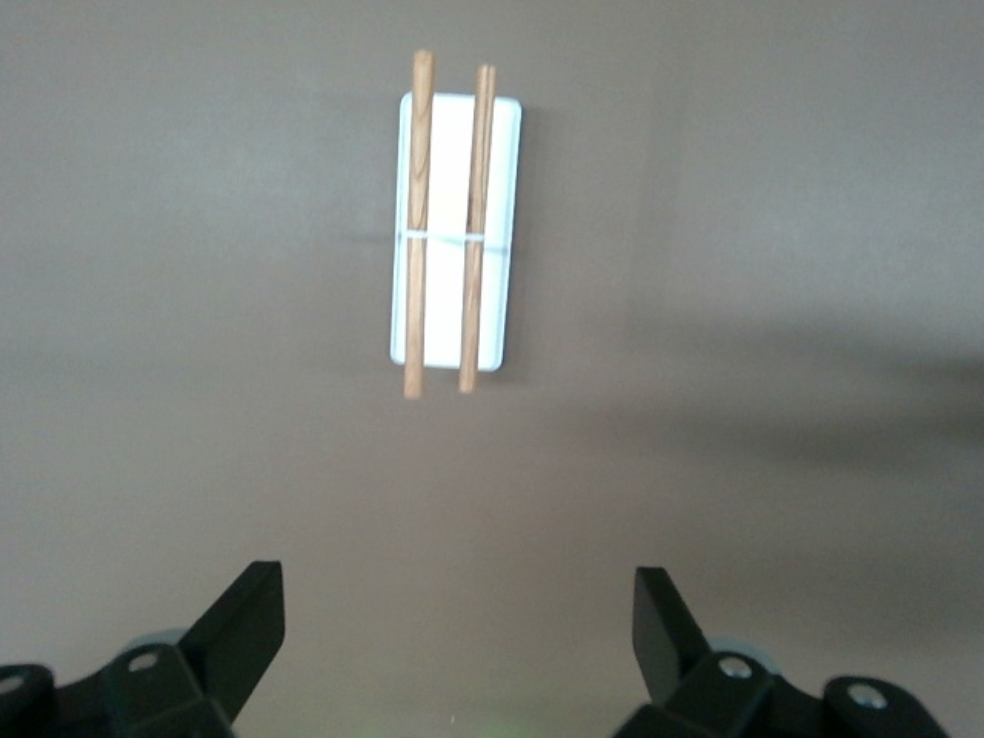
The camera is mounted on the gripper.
Q: Should the end effector go left or right so it's aligned with the rack at column 452, row 217? Return JSON.
A: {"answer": "left"}
Q: How much do I need to move up or down, in my own frame, to center the gripper on the rack at column 452, row 217 in inches? Return JSON. Positive means up.
A: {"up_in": 6.8}
Q: Guess how far the rack at column 452, row 217 is from the lens. [inches] Return JSON.
A: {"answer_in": 21.3}
